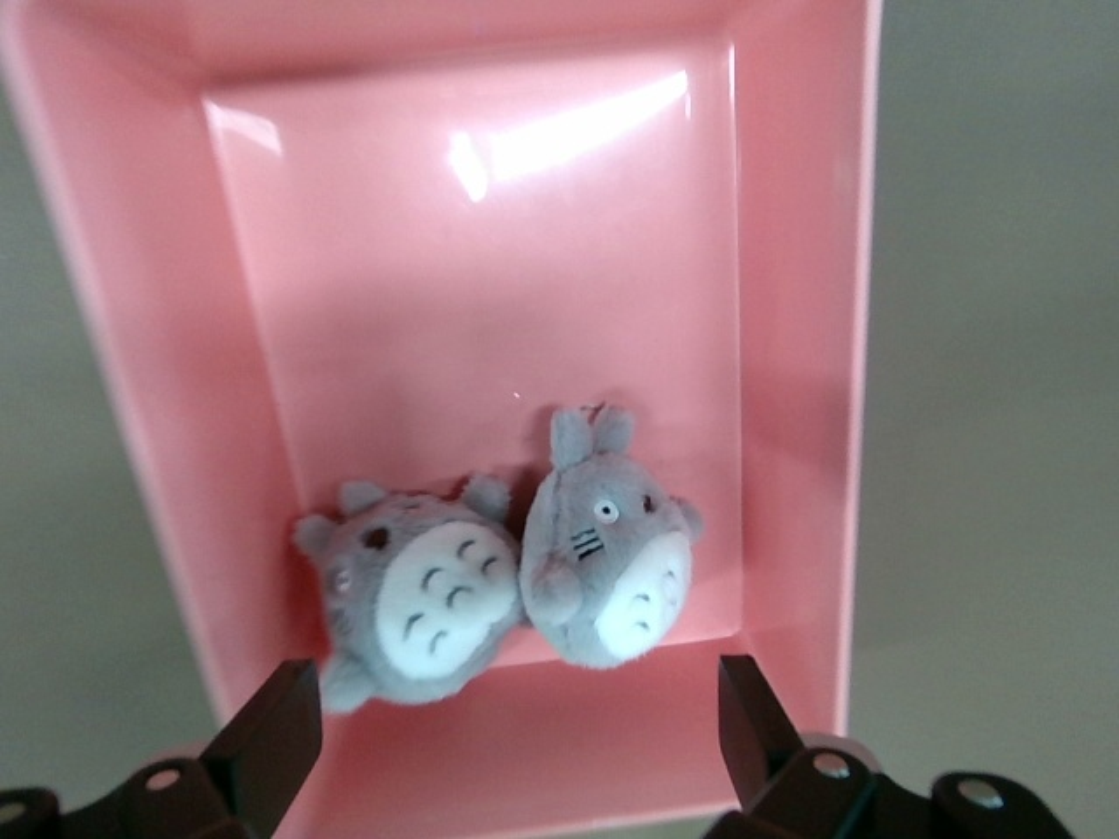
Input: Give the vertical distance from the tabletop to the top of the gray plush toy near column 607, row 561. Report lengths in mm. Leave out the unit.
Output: 79
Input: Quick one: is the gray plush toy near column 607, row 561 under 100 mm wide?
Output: yes
